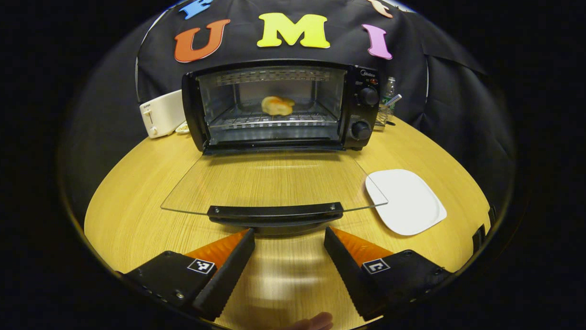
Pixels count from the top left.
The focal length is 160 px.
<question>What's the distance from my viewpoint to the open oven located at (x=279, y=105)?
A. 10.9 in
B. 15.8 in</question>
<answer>A</answer>
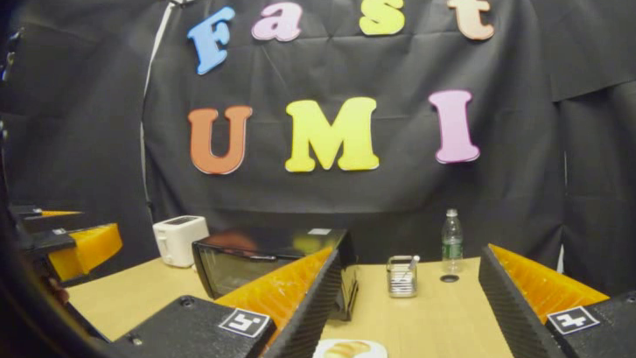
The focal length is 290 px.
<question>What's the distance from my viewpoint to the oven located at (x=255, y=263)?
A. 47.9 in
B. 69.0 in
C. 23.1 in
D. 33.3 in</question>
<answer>C</answer>
